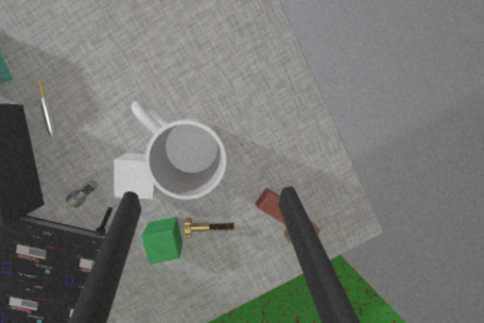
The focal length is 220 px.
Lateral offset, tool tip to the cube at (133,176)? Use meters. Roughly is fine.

Just about 0.08 m to the left.

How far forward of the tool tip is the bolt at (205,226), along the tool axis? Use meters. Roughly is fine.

Approx. 0.10 m.

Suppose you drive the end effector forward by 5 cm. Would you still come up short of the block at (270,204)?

yes

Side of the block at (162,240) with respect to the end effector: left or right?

The block at (162,240)? left.

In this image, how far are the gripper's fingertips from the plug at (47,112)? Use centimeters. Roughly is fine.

24 cm from the fingertips.

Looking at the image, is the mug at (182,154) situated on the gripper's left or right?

Left, I think.

